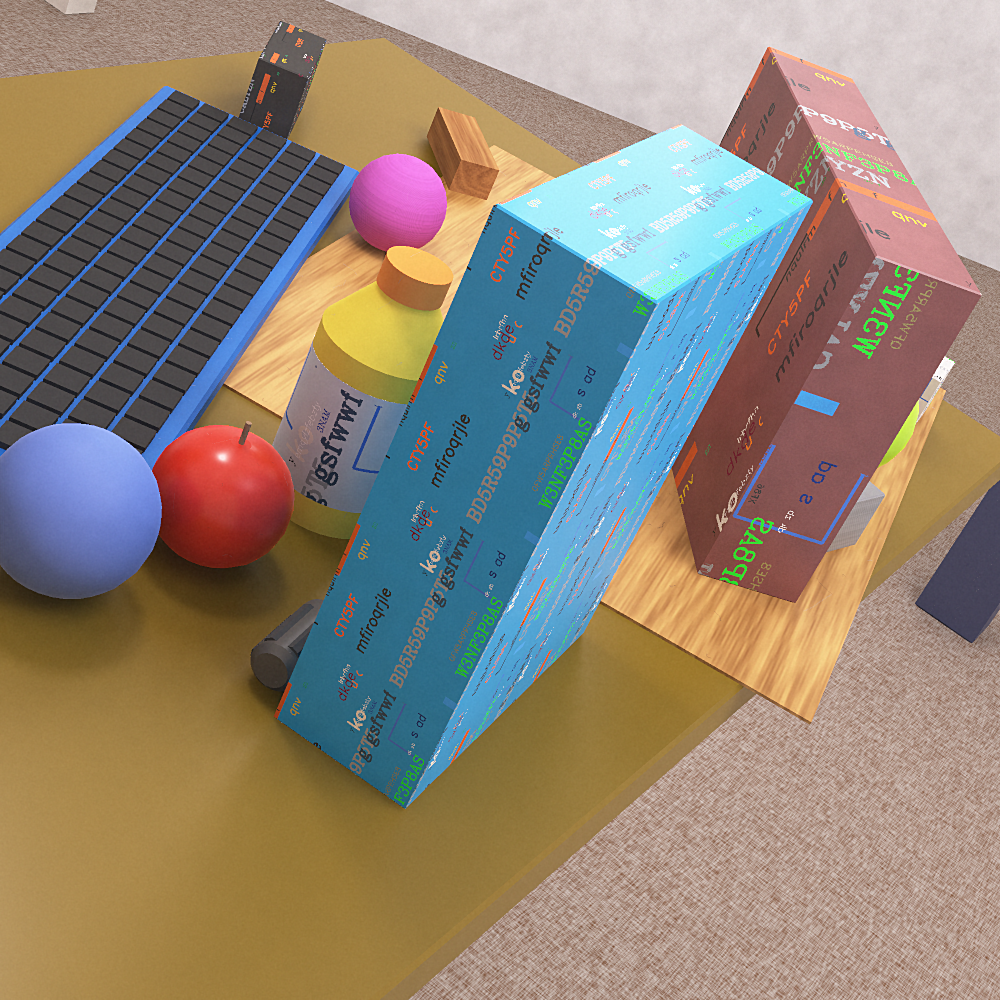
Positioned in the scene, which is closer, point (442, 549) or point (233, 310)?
point (442, 549)

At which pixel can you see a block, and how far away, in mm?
(462, 153), 1159 mm

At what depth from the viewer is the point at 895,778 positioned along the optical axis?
2.134m

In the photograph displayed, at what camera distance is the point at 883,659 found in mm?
2350

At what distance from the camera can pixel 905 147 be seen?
374.1 centimetres

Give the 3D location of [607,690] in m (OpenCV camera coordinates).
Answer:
(0.047, 0.083, 0.780)

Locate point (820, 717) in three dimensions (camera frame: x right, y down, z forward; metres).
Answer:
(0.390, 0.264, 2.179)

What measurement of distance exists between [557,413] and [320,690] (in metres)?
0.155

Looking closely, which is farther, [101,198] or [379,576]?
[101,198]

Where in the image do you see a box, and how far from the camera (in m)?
(282,79), 1.088 m

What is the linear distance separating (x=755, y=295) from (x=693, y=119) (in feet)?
10.230

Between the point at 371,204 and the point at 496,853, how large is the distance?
0.463 m

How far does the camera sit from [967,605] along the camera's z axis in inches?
96.84

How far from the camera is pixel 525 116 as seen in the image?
3.513 metres

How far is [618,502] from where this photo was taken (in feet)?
2.281

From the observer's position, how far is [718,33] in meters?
3.625

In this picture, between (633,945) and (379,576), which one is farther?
(633,945)

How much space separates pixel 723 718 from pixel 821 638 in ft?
0.263

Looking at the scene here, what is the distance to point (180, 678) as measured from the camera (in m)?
0.679
